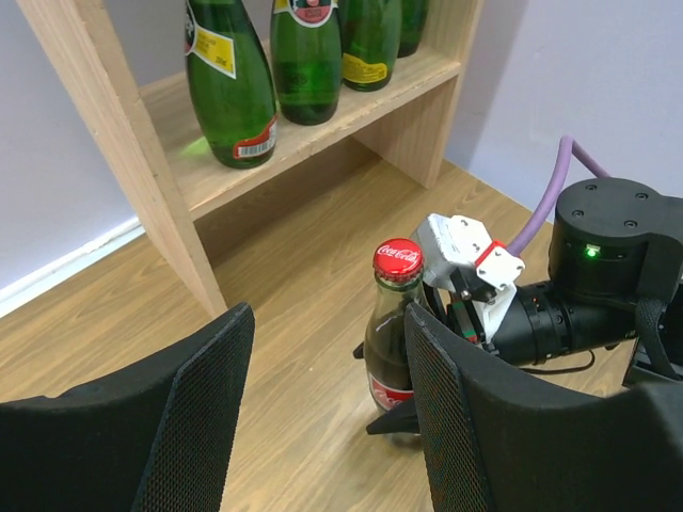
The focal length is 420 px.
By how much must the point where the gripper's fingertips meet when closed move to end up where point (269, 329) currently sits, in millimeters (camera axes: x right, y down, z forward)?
(-88, 67, 377)

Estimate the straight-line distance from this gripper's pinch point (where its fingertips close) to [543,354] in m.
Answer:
0.205

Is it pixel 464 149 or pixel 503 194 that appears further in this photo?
pixel 464 149

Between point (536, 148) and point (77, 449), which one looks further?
point (536, 148)

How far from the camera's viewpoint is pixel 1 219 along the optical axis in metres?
0.500

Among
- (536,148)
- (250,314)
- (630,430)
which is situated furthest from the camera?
(536,148)

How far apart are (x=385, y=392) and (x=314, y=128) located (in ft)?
0.869

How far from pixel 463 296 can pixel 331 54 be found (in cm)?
26.5

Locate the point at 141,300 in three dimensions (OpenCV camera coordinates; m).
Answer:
(-0.267, 0.051, 0.546)

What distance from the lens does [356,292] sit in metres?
0.560

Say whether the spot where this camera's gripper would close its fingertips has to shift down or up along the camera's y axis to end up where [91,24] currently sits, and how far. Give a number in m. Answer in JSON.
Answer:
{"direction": "up", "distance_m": 0.147}

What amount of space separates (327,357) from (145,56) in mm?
417

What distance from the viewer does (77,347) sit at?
19.92 inches

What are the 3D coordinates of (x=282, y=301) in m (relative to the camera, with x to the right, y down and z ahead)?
(-0.081, 0.053, 0.550)

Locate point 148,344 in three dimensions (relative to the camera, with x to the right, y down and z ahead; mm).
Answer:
(-240, 102, 510)

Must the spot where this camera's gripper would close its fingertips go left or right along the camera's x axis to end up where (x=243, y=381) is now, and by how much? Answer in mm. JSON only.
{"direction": "left", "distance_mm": 26}

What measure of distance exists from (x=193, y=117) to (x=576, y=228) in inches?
14.60

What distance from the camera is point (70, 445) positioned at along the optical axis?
52 millimetres

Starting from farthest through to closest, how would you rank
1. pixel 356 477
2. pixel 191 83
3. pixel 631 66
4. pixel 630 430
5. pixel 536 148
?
pixel 536 148 → pixel 631 66 → pixel 356 477 → pixel 191 83 → pixel 630 430

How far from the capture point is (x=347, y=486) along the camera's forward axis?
42.3cm

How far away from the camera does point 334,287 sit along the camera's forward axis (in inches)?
22.21

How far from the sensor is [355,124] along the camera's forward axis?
1.433ft

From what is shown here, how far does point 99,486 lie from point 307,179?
647mm

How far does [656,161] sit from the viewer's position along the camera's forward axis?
0.537m

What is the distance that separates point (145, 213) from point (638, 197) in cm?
45.7

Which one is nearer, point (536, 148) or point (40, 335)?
point (40, 335)

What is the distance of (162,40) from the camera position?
494mm
